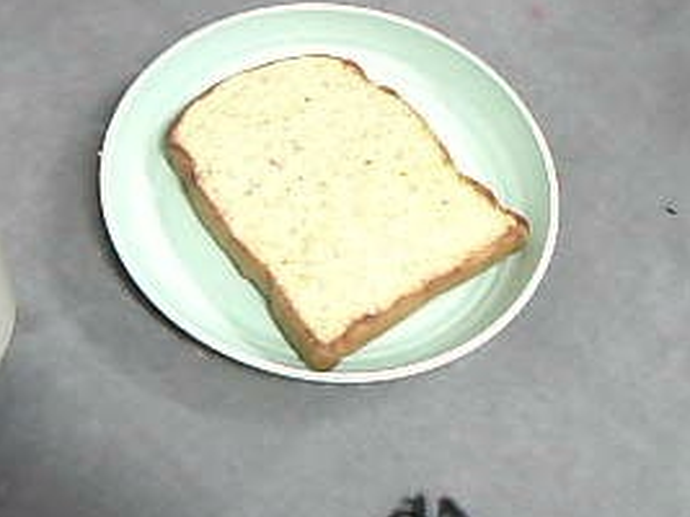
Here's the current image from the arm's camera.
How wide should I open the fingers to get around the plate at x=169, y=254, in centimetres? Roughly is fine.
I'd estimate 20 cm.
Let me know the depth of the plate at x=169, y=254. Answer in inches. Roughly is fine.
Depth: 20 in.
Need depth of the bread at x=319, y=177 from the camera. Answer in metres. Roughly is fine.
It's 0.53 m away.
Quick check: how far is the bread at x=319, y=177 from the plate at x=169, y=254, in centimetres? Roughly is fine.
Just about 7 cm.
